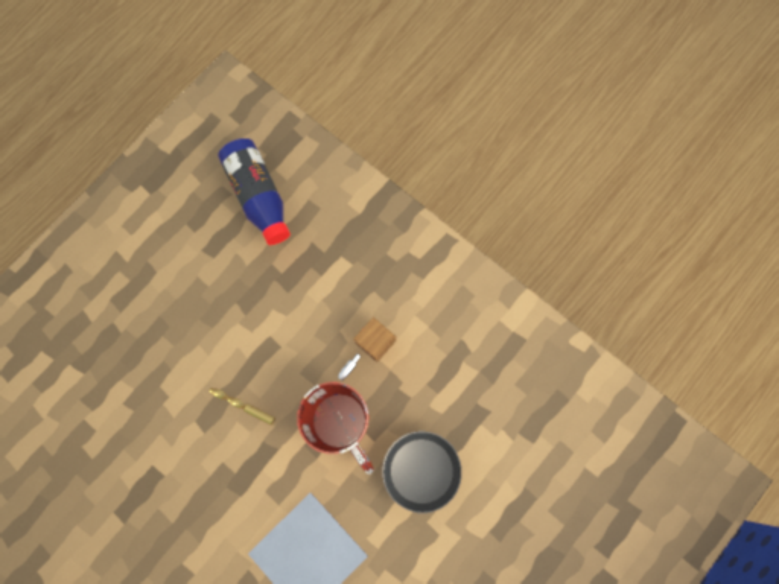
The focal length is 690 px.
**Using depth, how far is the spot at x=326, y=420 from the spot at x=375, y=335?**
11cm

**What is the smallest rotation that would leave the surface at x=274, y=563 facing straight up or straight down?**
0°

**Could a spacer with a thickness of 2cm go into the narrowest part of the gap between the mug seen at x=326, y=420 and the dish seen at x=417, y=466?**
no

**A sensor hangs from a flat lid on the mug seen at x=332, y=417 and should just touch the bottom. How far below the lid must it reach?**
7cm

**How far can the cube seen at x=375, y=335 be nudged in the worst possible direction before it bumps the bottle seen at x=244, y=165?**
14cm

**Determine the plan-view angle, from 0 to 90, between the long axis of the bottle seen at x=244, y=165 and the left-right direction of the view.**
64°

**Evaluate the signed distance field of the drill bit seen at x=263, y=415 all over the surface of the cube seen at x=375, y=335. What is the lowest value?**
12cm

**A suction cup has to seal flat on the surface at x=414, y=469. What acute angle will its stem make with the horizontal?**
90°

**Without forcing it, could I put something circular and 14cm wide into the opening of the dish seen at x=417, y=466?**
no

